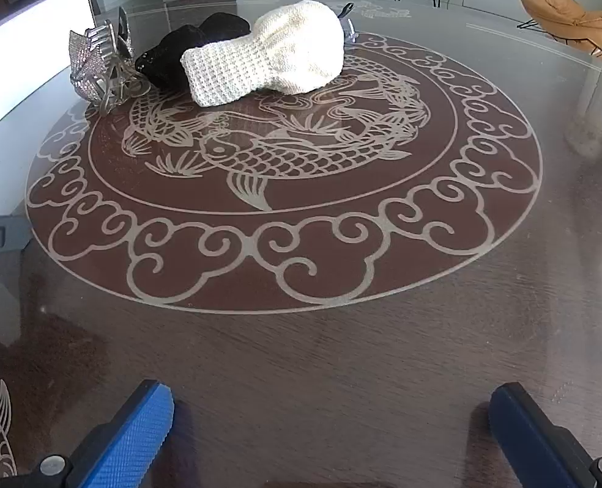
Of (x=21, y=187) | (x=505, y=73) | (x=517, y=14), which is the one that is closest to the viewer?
(x=21, y=187)

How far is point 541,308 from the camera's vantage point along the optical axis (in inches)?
4.97

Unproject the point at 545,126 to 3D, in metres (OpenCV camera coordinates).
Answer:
(0.171, -0.089, 0.219)

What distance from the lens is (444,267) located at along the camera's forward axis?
0.142 metres

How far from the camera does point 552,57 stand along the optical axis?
332mm

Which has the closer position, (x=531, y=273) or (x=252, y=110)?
(x=531, y=273)

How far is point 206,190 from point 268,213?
0.037 meters

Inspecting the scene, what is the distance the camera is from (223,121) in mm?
225

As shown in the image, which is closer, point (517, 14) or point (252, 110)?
point (252, 110)

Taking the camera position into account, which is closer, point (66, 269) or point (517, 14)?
point (66, 269)

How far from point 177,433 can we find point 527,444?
104 mm

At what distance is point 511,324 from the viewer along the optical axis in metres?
0.123

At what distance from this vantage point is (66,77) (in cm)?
34.7

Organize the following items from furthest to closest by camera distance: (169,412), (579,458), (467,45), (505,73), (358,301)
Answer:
1. (467,45)
2. (505,73)
3. (358,301)
4. (169,412)
5. (579,458)

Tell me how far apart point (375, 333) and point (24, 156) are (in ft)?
0.956

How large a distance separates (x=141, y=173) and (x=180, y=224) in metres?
0.055

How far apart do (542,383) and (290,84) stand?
215 millimetres

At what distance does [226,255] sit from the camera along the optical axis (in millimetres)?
153

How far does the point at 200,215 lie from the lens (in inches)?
6.68

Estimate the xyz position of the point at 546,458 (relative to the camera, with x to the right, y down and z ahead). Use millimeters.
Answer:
(57, 49, 63)

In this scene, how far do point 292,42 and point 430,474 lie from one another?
230 mm

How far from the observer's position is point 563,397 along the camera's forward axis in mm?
101

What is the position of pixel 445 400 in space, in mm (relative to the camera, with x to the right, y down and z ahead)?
(46, 50, 107)
